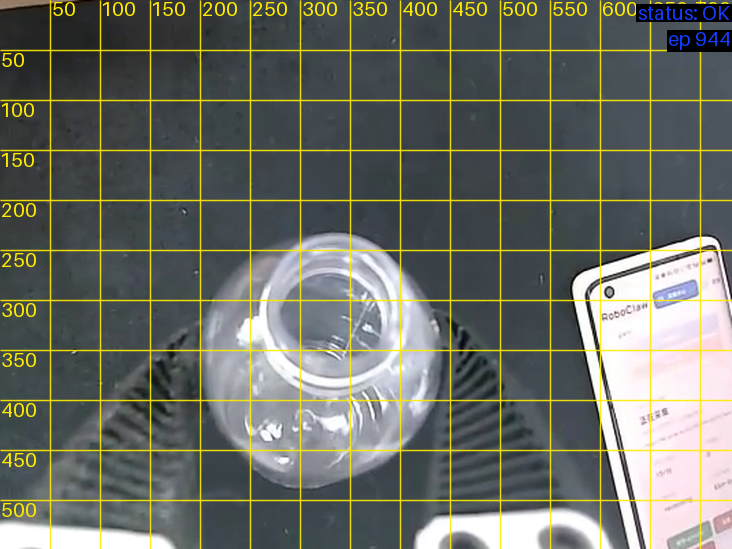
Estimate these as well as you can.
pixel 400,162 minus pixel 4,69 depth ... 0.04 m
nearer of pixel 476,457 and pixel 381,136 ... pixel 476,457
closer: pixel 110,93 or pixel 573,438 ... pixel 110,93
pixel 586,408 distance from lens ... 0.26 m
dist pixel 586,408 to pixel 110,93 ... 0.22 m
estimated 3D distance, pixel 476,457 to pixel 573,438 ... 0.18 m
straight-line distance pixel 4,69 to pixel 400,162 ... 0.14 m
